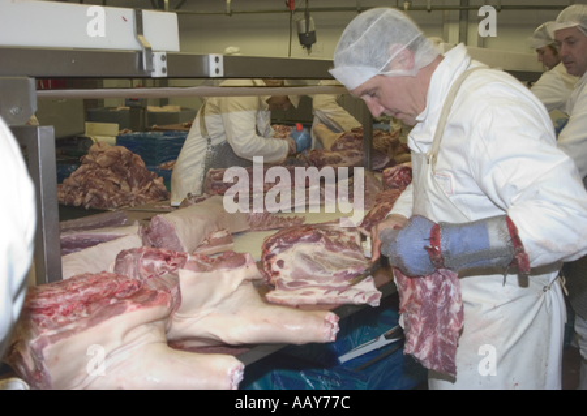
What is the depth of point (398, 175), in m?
4.08
